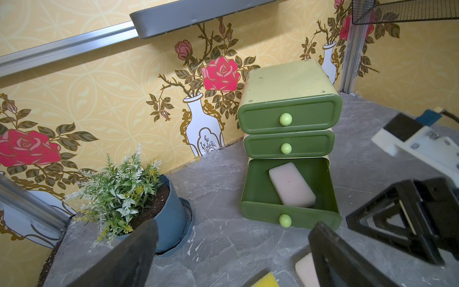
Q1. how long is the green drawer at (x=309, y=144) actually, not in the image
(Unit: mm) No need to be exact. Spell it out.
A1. one hundred ninety millimetres

